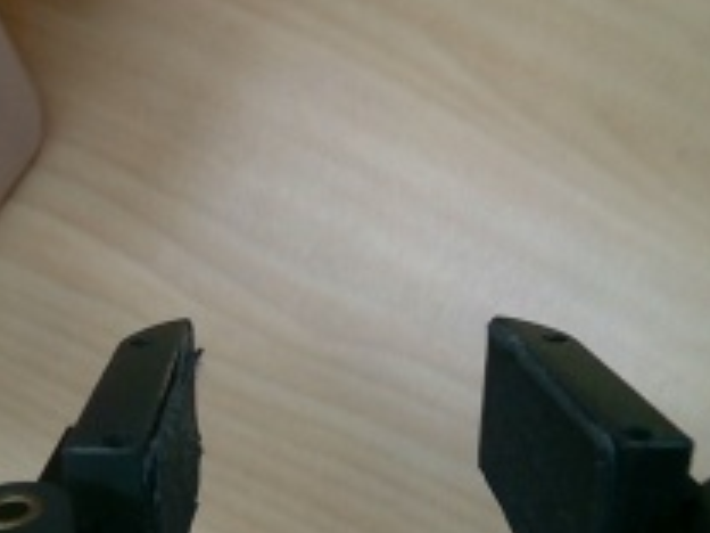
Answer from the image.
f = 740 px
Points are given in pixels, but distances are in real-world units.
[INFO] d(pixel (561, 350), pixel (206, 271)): 15.8 centimeters.
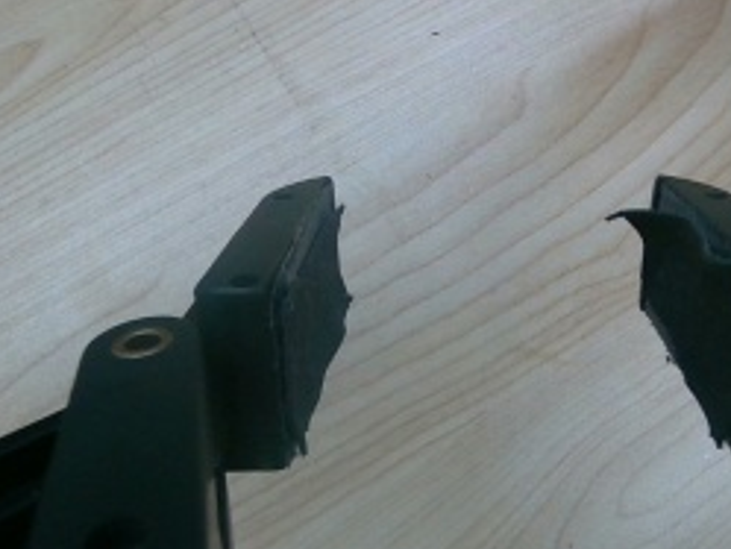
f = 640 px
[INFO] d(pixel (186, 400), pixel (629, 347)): 15.1 centimeters.
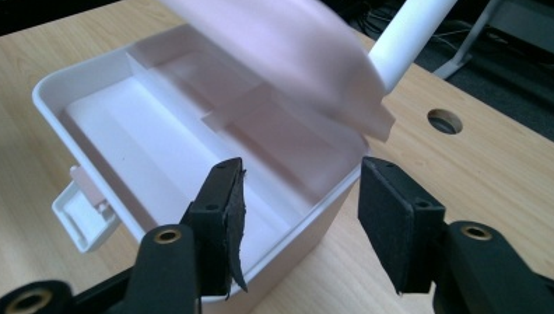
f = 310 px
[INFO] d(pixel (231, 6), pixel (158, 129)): 15.1 centimeters.
